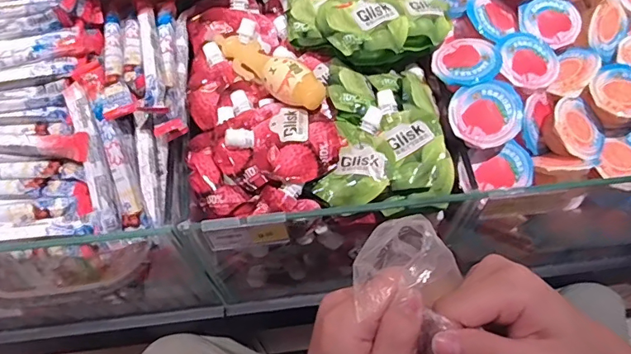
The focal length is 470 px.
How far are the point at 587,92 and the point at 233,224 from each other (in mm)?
421

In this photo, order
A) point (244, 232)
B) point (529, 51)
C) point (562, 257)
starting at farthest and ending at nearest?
point (562, 257), point (529, 51), point (244, 232)

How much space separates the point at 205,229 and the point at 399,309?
266 millimetres

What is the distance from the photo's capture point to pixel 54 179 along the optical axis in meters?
0.507

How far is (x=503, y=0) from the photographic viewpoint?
22.60 inches

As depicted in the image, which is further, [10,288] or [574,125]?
[10,288]

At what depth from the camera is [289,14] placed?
1.825ft

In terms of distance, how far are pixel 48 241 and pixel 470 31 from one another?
0.518 metres

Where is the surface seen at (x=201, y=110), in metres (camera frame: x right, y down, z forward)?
(-0.130, -0.076, 0.544)

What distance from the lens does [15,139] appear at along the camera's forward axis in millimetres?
492

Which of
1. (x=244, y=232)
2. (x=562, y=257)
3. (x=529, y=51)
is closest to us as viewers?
(x=244, y=232)

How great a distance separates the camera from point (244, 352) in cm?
79.5

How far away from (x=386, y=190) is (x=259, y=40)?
0.246 metres

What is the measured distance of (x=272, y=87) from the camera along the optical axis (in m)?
0.509

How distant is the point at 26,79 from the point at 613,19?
2.177 ft

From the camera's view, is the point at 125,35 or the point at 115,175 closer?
the point at 115,175

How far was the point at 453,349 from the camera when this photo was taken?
9.87 inches

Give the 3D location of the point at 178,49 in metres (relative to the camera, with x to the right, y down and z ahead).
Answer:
(-0.160, -0.149, 0.558)

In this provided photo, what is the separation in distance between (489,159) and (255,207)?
0.866ft

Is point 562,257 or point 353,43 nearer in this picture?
point 353,43

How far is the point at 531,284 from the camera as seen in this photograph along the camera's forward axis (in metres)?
0.257

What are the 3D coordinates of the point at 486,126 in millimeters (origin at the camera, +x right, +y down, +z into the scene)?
(183, -54, 501)

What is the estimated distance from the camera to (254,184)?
1.599ft
